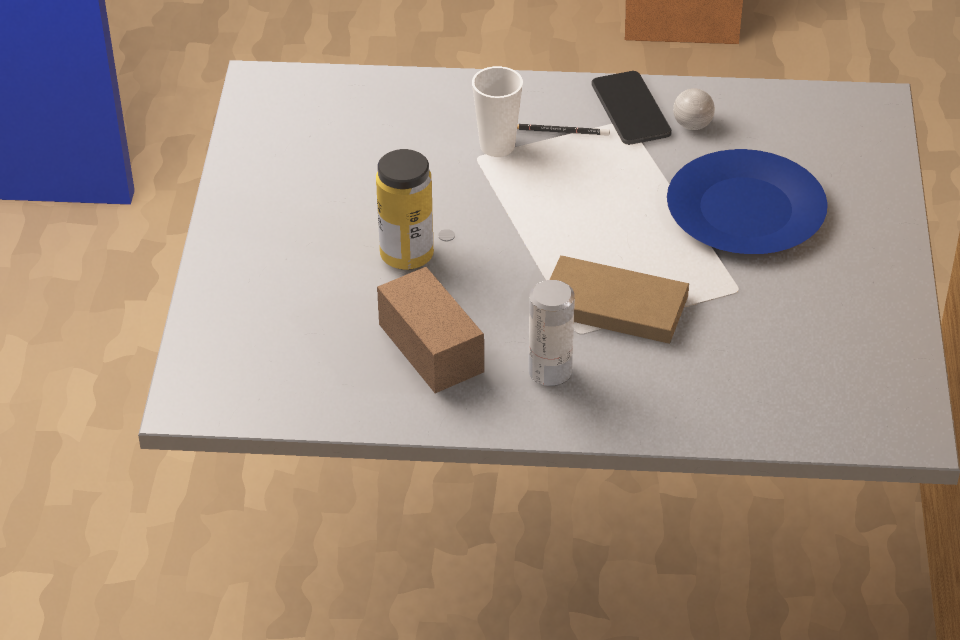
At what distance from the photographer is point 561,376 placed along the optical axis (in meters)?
2.576

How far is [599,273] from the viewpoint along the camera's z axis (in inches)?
106.05

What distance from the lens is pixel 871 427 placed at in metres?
2.536

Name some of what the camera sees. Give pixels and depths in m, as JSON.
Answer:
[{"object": "jar", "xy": [405, 209], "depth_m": 2.660}, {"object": "box", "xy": [623, 298], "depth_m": 2.661}]

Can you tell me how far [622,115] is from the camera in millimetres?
2945

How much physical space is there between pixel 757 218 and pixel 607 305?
0.904 ft

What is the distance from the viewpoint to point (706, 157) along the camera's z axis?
9.410 ft

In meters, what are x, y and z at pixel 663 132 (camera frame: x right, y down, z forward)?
(0.250, -0.256, 2.918)

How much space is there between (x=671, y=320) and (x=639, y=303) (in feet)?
0.159

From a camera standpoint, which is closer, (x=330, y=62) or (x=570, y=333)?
(x=570, y=333)

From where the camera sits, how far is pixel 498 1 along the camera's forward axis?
175.52 inches

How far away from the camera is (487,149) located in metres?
2.890

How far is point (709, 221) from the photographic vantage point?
2.792 m

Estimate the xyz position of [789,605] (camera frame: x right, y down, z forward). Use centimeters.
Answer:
(48.0, 44.2, 331.4)

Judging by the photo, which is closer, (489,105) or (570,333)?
(570,333)

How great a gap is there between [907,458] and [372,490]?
3.949 feet

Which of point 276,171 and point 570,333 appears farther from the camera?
point 276,171

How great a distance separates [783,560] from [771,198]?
780 millimetres
